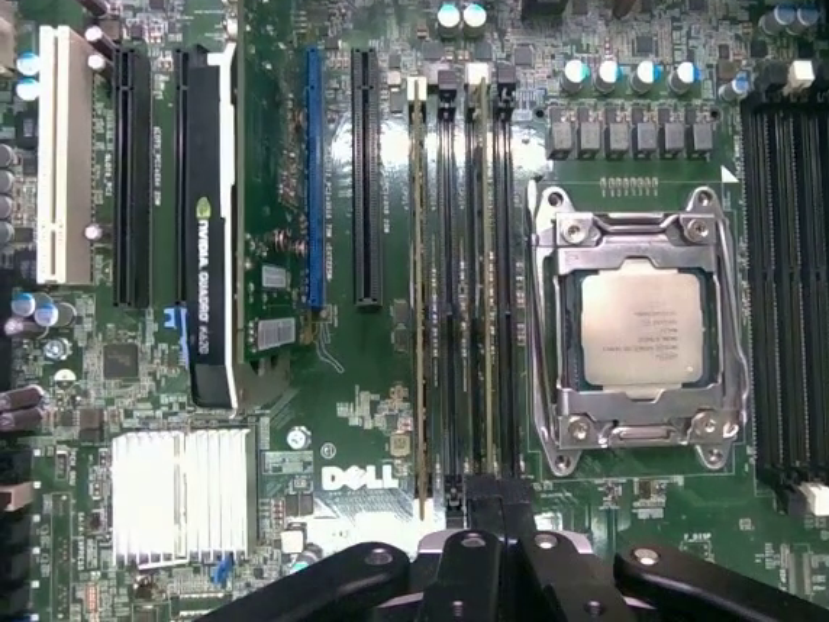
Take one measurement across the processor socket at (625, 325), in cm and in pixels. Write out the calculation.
True size ≈ 7.6 cm
Edges: (529, 329), (736, 322)
Size in the image = √((736 − 529)² + (329 − 322)²) = 207 px
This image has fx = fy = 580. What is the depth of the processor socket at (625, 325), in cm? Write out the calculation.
Depth = focal length × true size ÷ size in the image = 580 × 7.6 ÷ 207 = 21.3 cm
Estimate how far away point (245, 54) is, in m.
0.137
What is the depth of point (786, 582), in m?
0.208
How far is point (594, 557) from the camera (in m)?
0.109
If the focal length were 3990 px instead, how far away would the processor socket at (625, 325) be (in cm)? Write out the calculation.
Depth = focal length × true size ÷ size in the image = 3990 × 7.6 ÷ 207 = 146.5 cm
